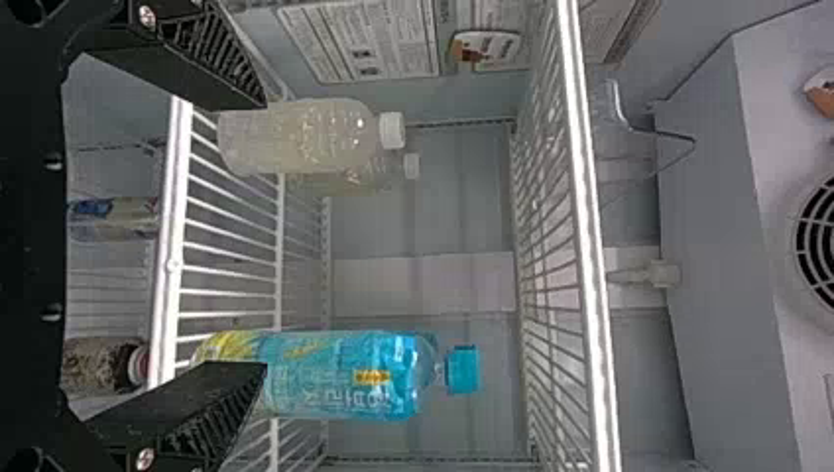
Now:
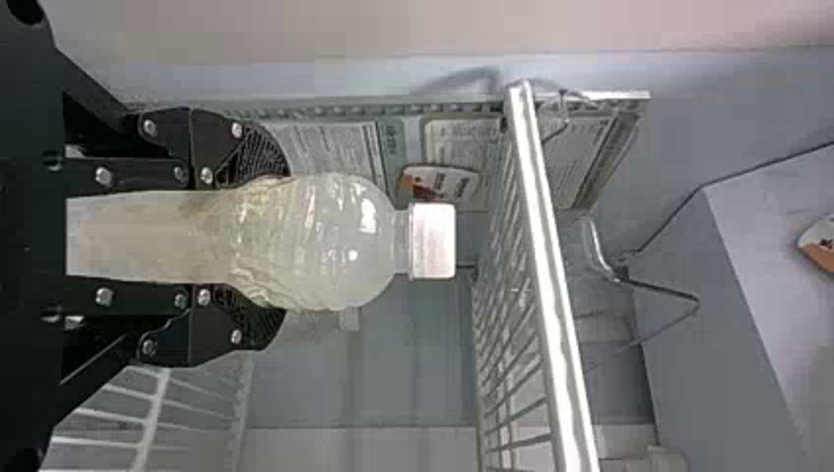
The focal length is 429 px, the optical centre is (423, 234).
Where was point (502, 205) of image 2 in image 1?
[542, 65]
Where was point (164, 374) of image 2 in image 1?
[279, 216]
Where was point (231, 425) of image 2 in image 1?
[321, 256]
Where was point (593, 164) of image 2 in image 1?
[627, 19]
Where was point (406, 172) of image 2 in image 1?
[456, 38]
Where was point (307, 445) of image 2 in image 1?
[381, 268]
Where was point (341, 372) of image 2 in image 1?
[401, 214]
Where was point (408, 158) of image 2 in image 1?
[458, 25]
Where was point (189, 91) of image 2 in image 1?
out of view
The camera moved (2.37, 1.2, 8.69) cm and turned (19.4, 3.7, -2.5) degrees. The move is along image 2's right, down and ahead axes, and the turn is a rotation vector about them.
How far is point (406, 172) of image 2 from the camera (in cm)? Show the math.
Same point in image 1: (456, 38)
Lens distortion: small
With the camera's turn undone = (456, 38) rotated by (-19.4, -3.7, 2.5) degrees = (431, 196)
Parallax in x = 431 - 406 = 25 px
Pixels from centre = 431 - 423 = 8 px
Depth = (focal length · move right - pixels from centre · move ahead) / parallax = (429 · 2.37 - 8 · 8.69) / 25 = (1016.73 - 69.52) / 25 = 947.21 / 25 = 37.9 cm
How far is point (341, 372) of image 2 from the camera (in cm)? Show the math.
Same point in image 1: (401, 214)
Lens distortion: small
With the camera's turn undone = (401, 214) rotated by (-19.4, -3.7, 2.5) degrees = (369, 362)
Parallax in x = 369 - 341 = 28 px
Pixels from centre = 369 - 423 = -54 px
Depth = (focal length · move right - pixels from centre · move ahead) / parallax = (429 · 2.37 - (-54) · 8.69) / 28 = (1016.73 - (-469.26)) / 28 = 1485.99 / 28 = 53.1 cm
